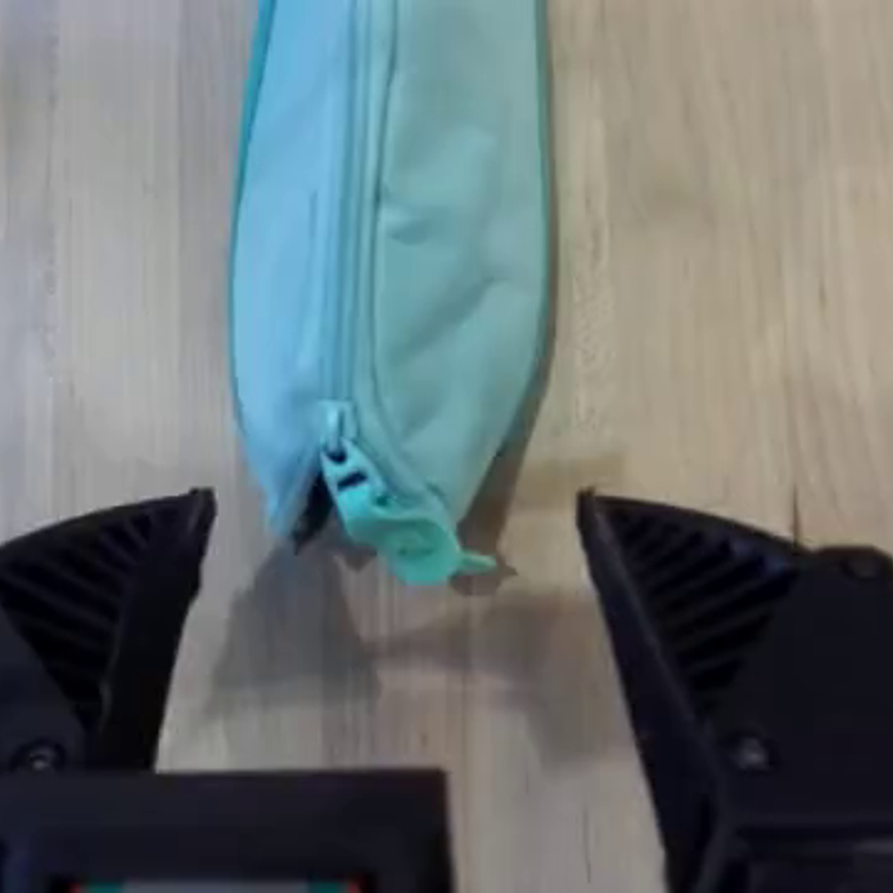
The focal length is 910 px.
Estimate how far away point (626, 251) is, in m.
0.267
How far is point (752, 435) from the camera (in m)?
0.254
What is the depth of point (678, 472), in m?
0.257
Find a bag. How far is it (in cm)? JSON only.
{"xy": [390, 202], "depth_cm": 19.4}
